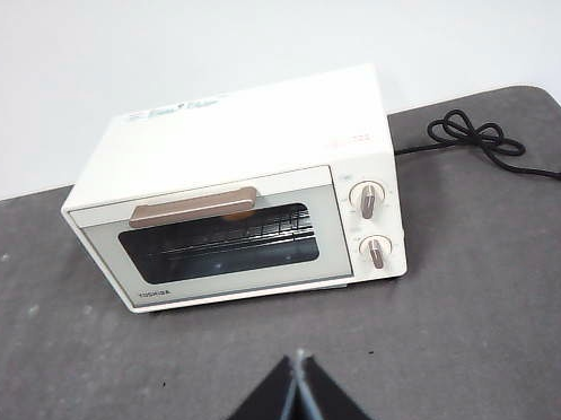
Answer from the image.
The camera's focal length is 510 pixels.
1. More than 80 centimeters wide: is that true of the oven near column 237, row 192? Yes or no?
No.
2. How far does the camera sit from the oven near column 237, row 192?
51.9 centimeters.
